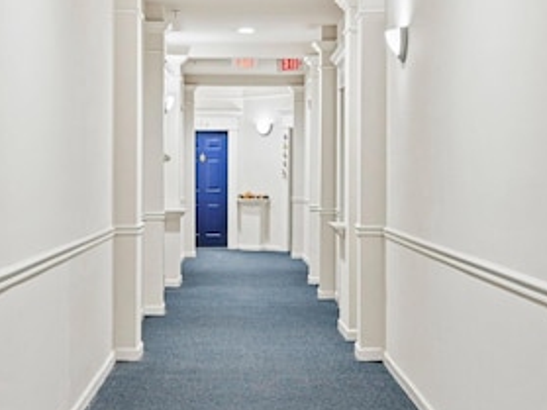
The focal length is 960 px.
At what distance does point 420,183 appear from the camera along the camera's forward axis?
192 inches

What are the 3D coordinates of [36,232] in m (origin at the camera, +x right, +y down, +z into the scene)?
(-0.89, 0.10, 3.57)

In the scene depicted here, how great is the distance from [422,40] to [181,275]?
684cm

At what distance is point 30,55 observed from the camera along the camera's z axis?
3.43m

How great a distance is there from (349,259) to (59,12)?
129 inches

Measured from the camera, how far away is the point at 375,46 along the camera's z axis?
239 inches

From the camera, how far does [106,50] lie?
5.56 meters

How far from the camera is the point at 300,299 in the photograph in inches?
367

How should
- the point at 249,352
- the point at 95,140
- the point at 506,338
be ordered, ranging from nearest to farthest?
the point at 506,338
the point at 95,140
the point at 249,352

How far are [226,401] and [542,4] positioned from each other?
2.90 meters

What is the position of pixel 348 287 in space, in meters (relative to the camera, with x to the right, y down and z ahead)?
(0.54, 0.60, 7.00)

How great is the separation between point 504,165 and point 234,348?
3.67m

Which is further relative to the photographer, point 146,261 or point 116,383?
point 146,261

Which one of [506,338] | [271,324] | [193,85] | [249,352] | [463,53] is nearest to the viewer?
[506,338]

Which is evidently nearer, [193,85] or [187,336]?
[187,336]

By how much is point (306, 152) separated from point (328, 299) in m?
3.22

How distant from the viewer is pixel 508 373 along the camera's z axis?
3.30m

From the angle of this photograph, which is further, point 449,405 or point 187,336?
point 187,336

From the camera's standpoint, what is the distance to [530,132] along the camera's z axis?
3.05 metres

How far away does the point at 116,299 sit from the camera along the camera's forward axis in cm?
610

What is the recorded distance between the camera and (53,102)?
3.89 metres

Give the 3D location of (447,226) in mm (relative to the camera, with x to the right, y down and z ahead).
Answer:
(764, 94, 4239)

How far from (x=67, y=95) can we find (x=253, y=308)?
4.66m
